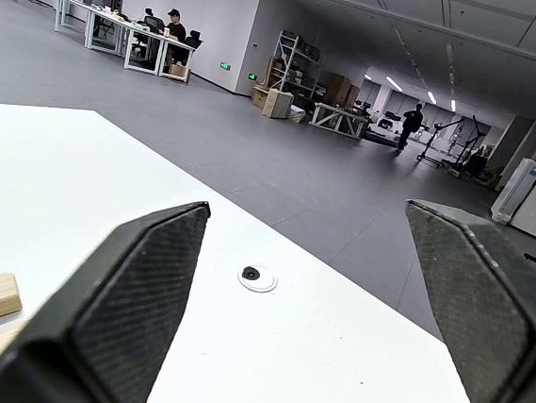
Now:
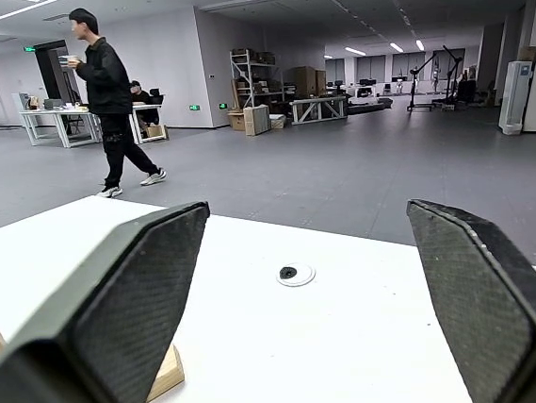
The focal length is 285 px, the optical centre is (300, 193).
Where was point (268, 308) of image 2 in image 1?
[221, 299]
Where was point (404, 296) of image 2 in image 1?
[346, 340]
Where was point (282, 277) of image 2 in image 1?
[243, 275]
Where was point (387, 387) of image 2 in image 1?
out of view
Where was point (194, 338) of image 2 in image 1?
hidden
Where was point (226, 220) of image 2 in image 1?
[214, 195]
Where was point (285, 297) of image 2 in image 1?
[241, 300]
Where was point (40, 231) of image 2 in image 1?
[32, 127]
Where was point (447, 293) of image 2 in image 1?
on the gripper
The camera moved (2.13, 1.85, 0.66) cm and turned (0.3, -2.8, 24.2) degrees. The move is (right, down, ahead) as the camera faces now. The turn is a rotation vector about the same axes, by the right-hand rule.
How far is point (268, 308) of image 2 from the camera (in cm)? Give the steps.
In image 1: (221, 299)
Lens distortion: small
Without the rotation = (221, 299) rotated by (-0.3, 2.8, -24.2) degrees = (285, 320)
Parallax in x = 285 - 268 = 17 px
Pixels from centre = 285 - 300 = -15 px
Depth = (focal length × move right - pixels from centre × move ahead) / parallax = (285 × 2.13 - (-15) × 0.66) / 17 = (607.05 - (-9.9)) / 17 = 616.95 / 17 = 36.3 cm
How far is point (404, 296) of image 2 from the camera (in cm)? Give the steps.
In image 1: (346, 340)
Lens distortion: small
Without the rotation = (346, 340) rotated by (-0.3, 2.8, -24.2) degrees = (418, 309)
Parallax in x = 418 - 404 = 14 px
Pixels from centre = 418 - 300 = 118 px
Depth = (focal length × move right - pixels from centre × move ahead) / parallax = (285 × 2.13 - 118 × 0.66) / 14 = (607.05 - 77.88) / 14 = 529.17 / 14 = 37.8 cm
